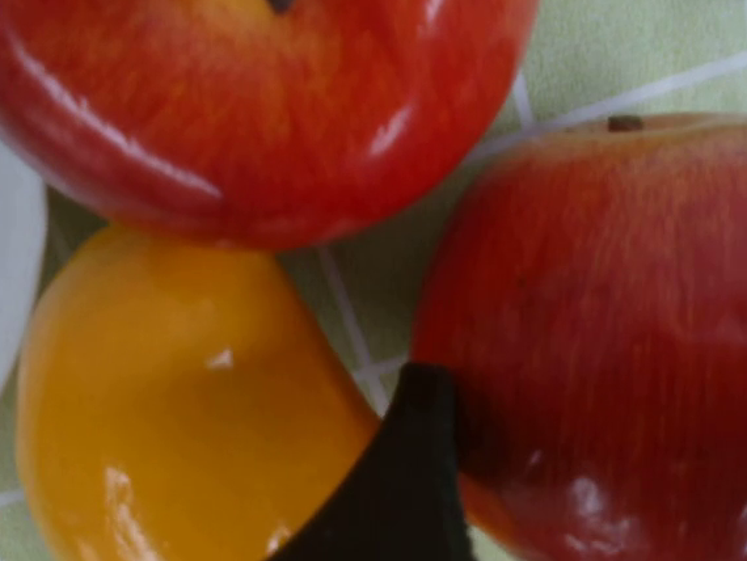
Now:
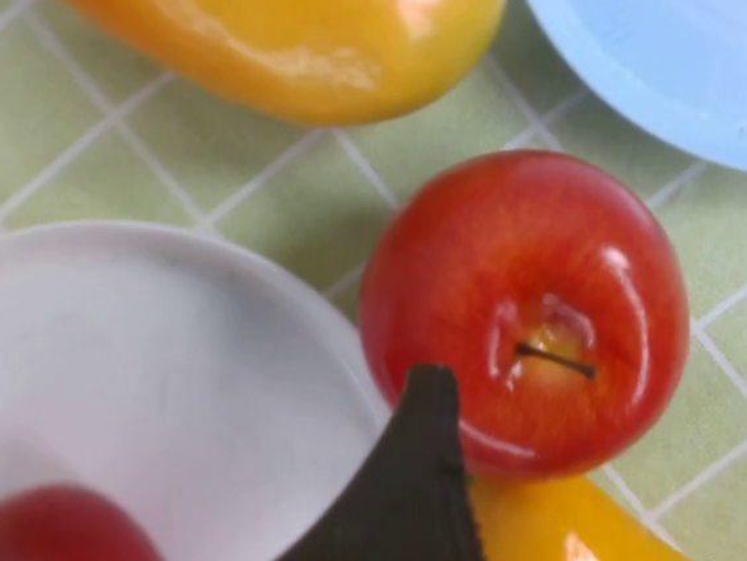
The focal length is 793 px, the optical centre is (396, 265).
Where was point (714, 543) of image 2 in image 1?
hidden
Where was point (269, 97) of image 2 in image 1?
out of view
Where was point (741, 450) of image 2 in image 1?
hidden
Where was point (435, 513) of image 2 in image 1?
on the gripper
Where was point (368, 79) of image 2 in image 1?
out of view
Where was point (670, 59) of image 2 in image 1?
out of view
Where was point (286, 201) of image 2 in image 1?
out of view
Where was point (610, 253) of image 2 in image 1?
out of view
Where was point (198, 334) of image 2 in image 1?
out of view
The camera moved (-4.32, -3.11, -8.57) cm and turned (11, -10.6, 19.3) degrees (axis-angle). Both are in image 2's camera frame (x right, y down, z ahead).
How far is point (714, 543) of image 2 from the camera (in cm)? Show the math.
In image 1: hidden, so can't triangulate
Depth by eye: about 24.9 cm
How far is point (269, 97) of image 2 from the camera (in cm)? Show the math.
In image 1: out of view, so can't triangulate
Depth by eye: about 18.8 cm
